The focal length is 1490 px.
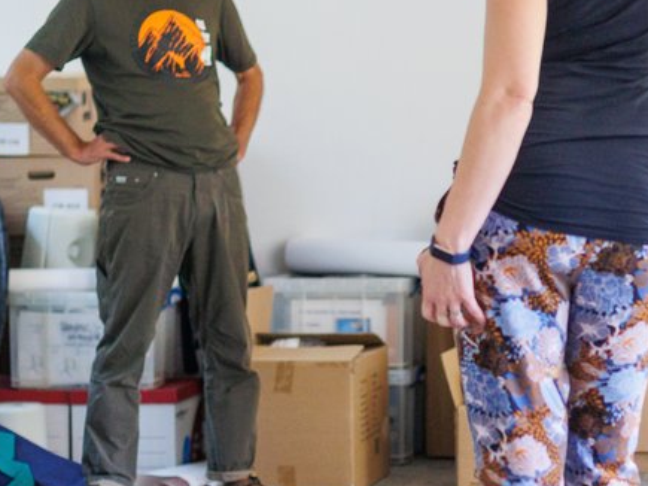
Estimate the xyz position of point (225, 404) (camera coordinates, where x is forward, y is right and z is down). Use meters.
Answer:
(3.81, -0.25, 0.41)

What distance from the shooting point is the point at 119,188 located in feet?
12.2

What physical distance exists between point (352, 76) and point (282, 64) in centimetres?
25

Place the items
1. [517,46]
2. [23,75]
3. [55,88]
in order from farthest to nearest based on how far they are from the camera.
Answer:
1. [55,88]
2. [23,75]
3. [517,46]

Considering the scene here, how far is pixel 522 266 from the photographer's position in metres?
1.73

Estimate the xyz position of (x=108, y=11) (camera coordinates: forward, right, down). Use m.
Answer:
(3.70, -0.53, -0.57)

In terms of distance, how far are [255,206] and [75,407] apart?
1.03 m

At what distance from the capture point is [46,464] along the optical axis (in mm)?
3840

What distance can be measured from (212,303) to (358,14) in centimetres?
153

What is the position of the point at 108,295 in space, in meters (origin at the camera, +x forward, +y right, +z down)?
(3.76, -0.54, 0.13)

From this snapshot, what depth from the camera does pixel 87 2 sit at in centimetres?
370

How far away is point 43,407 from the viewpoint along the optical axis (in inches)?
171

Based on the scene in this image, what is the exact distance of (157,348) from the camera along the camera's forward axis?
4418mm

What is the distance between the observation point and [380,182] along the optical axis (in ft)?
16.3

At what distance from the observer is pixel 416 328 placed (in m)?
4.70

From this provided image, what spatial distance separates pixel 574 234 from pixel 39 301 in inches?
117

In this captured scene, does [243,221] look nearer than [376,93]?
Yes

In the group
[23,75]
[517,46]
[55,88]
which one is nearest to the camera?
[517,46]

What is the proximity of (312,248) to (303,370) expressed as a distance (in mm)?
820

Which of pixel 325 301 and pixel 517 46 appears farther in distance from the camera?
pixel 325 301

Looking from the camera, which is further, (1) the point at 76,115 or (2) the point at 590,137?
(1) the point at 76,115

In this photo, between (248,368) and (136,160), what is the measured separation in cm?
60

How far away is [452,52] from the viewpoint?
16.0 ft
